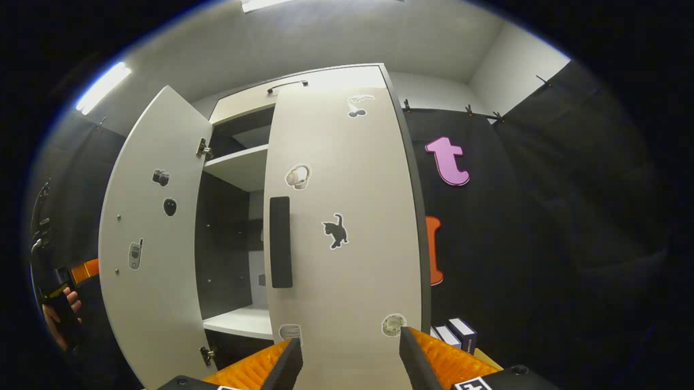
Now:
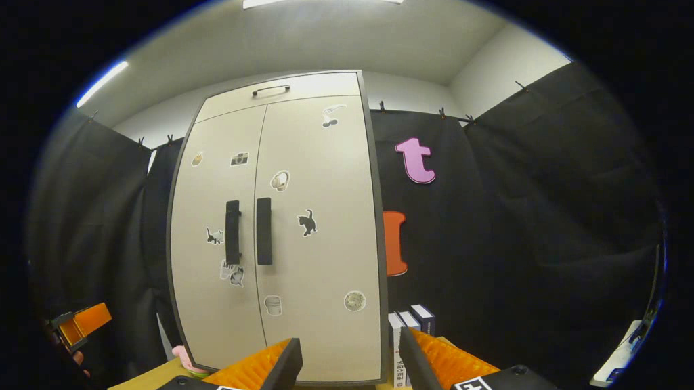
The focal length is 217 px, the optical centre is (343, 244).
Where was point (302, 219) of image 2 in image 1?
[329, 226]
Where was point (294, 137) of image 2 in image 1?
[316, 131]
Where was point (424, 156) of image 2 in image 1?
[456, 156]
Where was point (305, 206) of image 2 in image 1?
[333, 209]
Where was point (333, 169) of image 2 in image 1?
[364, 165]
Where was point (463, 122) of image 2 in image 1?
[491, 120]
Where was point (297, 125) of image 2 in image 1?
[319, 118]
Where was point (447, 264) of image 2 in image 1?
[486, 272]
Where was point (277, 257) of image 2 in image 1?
[299, 277]
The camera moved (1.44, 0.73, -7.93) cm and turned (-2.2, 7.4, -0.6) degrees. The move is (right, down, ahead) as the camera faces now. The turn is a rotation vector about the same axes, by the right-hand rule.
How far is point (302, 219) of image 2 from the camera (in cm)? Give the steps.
Same point in image 1: (329, 226)
Lens distortion: small
Without the rotation = (329, 226) rotated by (2.2, -7.4, 0.6) degrees = (301, 217)
Parallax in y = 217 − 219 = -2 px, too small to triangulate
Estimated depth ≈ 44.3 cm
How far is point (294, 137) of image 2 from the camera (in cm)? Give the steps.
Same point in image 1: (316, 131)
Lens distortion: too large to triangulate
Estimated depth ≈ 45.9 cm
